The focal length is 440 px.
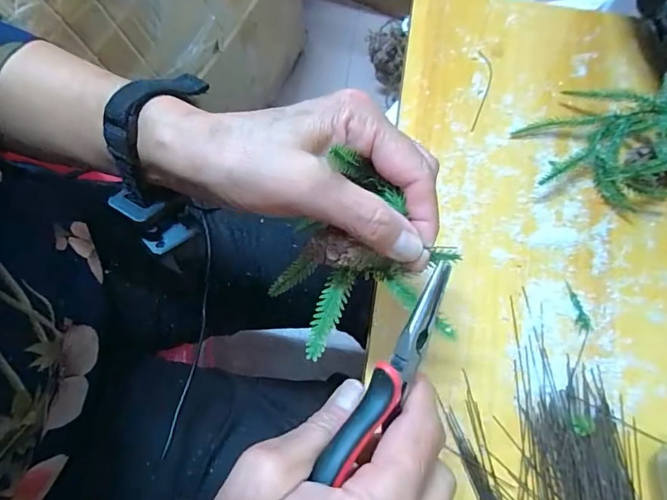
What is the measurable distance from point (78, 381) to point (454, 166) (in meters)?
0.34

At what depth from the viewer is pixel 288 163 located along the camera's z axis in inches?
7.29

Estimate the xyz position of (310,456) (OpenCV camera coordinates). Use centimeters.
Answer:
(-0.9, 7.9, 16.8)

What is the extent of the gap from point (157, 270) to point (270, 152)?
26.7 cm

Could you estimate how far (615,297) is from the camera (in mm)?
337

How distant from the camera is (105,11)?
49.1cm

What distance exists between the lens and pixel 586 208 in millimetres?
356

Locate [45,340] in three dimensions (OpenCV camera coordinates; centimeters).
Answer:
(-18.4, 5.8, 26.8)

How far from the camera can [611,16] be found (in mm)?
410

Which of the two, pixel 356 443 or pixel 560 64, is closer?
pixel 356 443

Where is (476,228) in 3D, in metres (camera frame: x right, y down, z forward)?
(0.108, -0.016, 0.345)

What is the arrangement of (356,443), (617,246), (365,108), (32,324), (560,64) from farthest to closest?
(560,64), (617,246), (32,324), (365,108), (356,443)

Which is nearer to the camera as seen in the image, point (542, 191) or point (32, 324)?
point (32, 324)

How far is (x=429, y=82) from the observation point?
1.252 ft

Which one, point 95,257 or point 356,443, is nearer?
point 356,443

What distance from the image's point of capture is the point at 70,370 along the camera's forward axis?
0.31 m

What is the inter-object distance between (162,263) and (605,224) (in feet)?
1.23

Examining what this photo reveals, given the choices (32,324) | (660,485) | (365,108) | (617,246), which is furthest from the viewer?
(617,246)

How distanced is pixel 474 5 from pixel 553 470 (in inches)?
14.90

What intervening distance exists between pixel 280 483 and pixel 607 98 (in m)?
0.37

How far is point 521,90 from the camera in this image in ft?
1.27

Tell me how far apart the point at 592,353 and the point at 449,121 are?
20.5 cm

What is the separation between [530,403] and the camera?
1.018 ft
